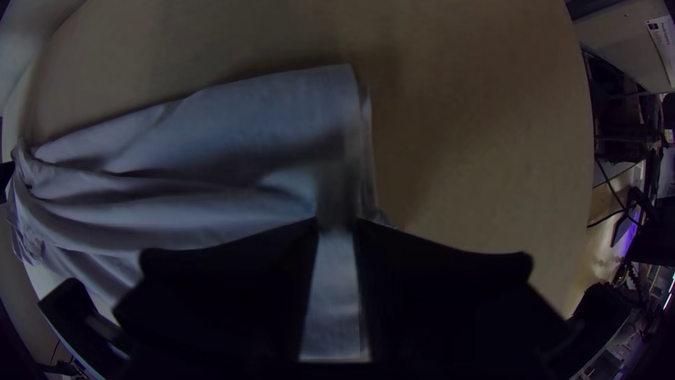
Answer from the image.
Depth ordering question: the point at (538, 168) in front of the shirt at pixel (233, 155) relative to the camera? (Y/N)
N
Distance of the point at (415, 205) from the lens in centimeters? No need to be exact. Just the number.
14
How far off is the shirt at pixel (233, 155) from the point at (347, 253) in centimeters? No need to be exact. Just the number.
8
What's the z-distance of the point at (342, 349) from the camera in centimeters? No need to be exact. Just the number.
13
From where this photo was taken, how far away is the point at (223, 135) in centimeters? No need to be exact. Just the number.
11
